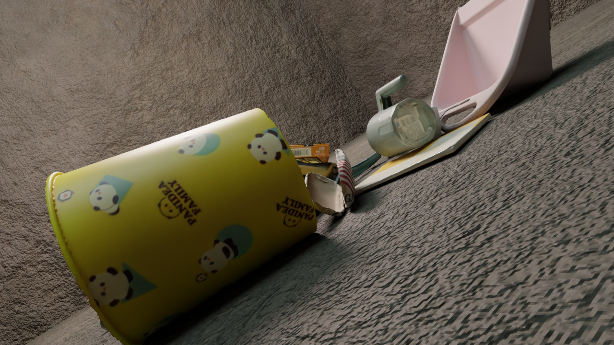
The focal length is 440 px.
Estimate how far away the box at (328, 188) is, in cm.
63.5
